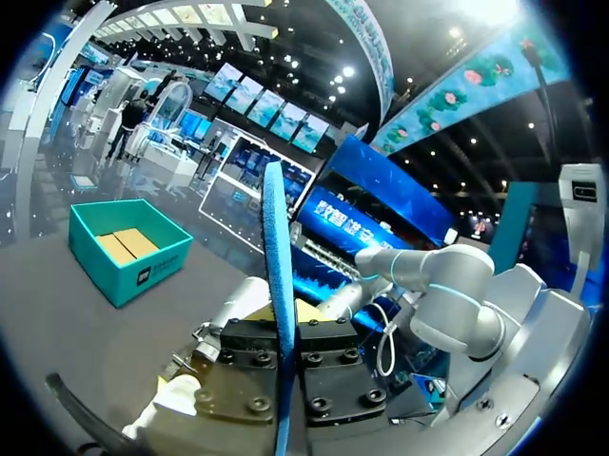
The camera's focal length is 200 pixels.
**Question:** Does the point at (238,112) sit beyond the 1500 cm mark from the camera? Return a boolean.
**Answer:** False

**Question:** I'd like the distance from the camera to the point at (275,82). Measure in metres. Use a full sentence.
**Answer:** Measured from the camera, the point at (275,82) is 5.566 m away.

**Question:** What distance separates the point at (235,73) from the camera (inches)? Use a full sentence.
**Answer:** The point at (235,73) is at a depth of 206.7 in.

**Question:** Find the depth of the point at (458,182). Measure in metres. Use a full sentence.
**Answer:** Relative to the camera, the point at (458,182) sits at a depth of 4.763 m.

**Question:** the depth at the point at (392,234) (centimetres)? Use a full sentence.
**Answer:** The point at (392,234) has a depth from the camera of 223.6 cm.

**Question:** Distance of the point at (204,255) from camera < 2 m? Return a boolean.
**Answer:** True

